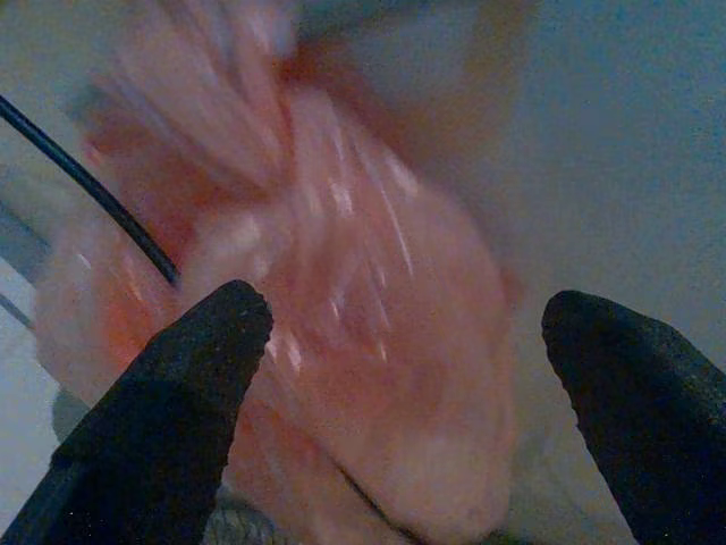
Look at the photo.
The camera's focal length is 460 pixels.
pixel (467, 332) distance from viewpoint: 188 mm
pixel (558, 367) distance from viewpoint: 101 mm
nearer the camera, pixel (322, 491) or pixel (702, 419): pixel (702, 419)
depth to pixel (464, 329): 185 mm
